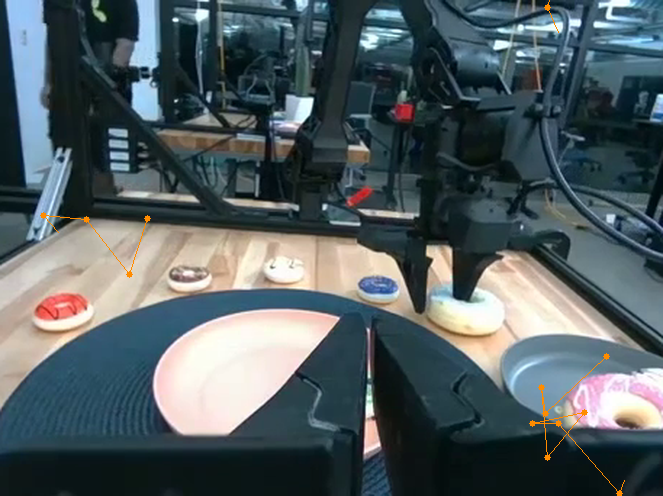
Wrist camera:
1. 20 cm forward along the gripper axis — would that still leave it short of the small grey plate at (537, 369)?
yes
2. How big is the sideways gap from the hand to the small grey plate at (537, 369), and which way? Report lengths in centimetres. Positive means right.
17.9
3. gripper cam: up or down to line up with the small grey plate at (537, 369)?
down
